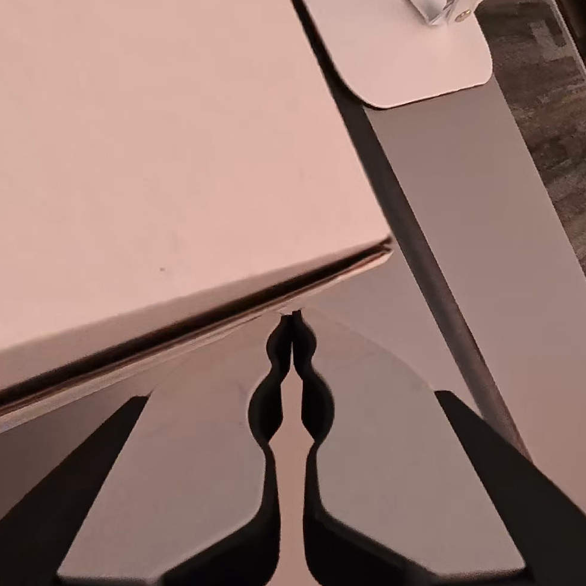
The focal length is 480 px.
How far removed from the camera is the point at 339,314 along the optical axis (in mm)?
247

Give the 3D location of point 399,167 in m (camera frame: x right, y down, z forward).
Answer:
(0.064, -0.072, 0.302)

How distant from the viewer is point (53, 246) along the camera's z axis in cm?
7.9

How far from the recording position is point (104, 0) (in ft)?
0.33

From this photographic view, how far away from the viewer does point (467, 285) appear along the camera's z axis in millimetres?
306

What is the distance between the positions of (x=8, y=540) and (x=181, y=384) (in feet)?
0.13

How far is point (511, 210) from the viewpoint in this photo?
35.5cm

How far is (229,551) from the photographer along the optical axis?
64 mm

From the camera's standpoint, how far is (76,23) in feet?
0.31

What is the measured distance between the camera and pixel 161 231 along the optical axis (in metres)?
0.09

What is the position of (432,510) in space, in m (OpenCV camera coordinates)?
(0.021, 0.033, 0.069)

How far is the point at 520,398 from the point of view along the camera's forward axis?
11.96 inches

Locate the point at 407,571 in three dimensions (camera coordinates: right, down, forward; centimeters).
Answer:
(1.5, 3.7, 6.0)
